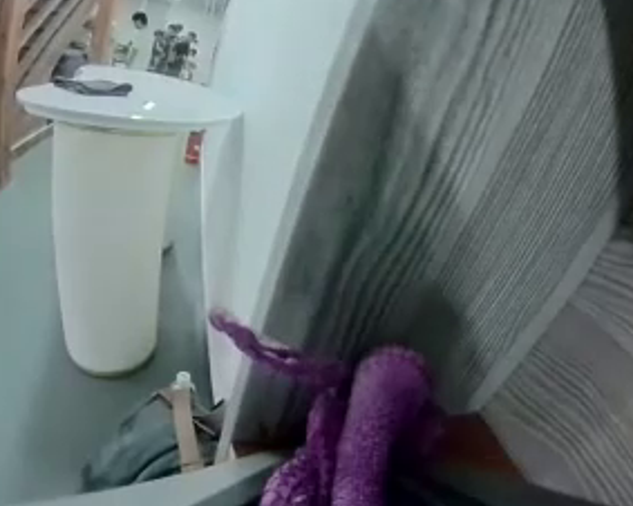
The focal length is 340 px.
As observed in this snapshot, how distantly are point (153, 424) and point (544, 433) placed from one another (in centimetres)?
66.2

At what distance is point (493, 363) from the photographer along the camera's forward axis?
0.134m

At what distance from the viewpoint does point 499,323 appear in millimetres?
117

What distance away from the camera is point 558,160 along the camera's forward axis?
3.24 inches

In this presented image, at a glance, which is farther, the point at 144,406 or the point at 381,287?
the point at 144,406

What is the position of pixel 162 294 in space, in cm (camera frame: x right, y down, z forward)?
(-58.4, 15.0, 122.1)

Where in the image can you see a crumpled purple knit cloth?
(347, 457)

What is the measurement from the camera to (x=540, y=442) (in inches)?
4.88

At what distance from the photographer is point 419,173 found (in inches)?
2.85

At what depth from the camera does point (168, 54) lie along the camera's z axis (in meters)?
4.330

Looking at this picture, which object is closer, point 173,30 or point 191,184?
point 191,184

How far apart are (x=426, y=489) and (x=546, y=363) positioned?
100mm

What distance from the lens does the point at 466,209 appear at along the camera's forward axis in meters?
0.082

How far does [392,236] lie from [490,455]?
13.4cm

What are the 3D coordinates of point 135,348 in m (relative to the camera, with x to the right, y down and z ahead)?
(-0.520, 0.263, 0.887)

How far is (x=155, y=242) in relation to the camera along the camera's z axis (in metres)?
0.828

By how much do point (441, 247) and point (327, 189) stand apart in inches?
1.49

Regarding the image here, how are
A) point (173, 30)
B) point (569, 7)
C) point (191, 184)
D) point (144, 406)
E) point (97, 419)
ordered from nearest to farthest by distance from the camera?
point (569, 7) < point (144, 406) < point (97, 419) < point (191, 184) < point (173, 30)
